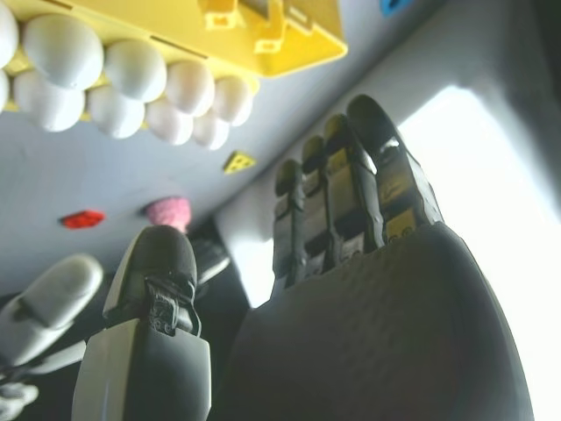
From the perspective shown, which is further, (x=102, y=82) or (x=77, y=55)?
(x=102, y=82)

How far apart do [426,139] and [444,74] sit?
0.073 m

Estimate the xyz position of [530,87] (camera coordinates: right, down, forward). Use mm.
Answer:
(240, -135, 286)

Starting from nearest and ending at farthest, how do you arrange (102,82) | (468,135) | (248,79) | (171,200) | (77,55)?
(77,55)
(102,82)
(248,79)
(468,135)
(171,200)

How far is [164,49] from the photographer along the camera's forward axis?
200mm

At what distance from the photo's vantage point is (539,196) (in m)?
0.303

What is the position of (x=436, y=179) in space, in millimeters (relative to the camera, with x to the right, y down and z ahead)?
(177, -50, 362)

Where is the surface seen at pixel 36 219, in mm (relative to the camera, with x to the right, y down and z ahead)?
(-340, 1, 364)

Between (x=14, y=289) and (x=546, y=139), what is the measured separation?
85.8 cm

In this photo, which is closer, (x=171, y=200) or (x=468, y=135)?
(x=468, y=135)

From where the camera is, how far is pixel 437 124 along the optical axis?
0.339m

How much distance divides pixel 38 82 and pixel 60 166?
162mm

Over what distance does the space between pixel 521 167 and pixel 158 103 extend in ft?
1.208

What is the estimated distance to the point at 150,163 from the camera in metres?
0.365

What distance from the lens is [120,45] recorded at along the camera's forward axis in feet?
0.595

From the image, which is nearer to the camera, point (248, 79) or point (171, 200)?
point (248, 79)

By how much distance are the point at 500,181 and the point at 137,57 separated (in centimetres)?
36.8

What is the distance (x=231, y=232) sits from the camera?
0.614 meters

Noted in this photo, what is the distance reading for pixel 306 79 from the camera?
35.0cm

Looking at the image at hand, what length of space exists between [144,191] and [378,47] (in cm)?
37.5

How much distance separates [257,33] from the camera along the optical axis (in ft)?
0.677

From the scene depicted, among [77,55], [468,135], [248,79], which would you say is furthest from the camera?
[468,135]

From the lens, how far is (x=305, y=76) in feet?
1.126
